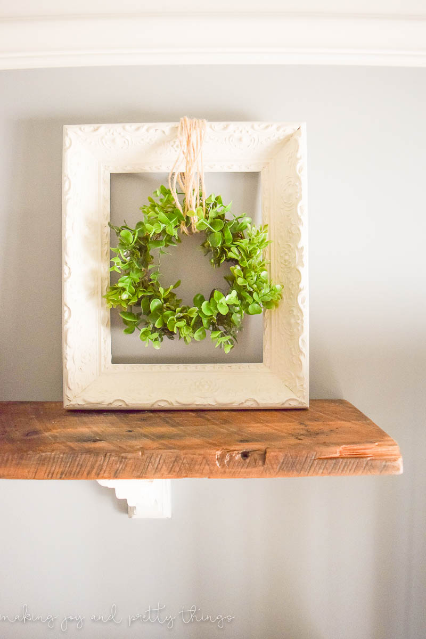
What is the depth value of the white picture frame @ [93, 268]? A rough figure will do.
490 millimetres.
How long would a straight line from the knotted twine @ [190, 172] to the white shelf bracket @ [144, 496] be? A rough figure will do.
362 millimetres.
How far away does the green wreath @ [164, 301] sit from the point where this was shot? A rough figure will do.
483 millimetres.
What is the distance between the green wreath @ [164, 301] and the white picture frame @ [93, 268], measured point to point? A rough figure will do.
89 millimetres.
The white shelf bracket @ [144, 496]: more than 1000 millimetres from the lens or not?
Nope.
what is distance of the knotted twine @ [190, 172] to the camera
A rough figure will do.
471 millimetres.
